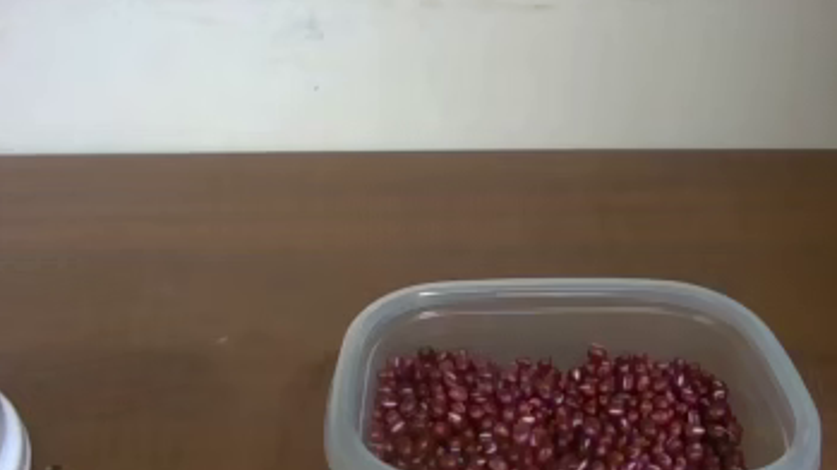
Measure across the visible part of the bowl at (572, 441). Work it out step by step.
Actual size: about 15.3 cm
Edge pixels: (327, 441), (819, 441)
Apparent size = 819 - 327 = 492 px
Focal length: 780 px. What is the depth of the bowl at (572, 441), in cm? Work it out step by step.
Depth = focal length * actual size / apparent size = 780 * 15.3 / 492 = 24.3 cm
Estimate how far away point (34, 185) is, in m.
0.558
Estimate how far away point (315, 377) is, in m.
0.381
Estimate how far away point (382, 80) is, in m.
0.596
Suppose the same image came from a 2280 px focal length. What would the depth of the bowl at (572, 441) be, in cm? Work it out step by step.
Depth = focal length * actual size / apparent size = 2280 * 15.3 / 492 = 70.9 cm
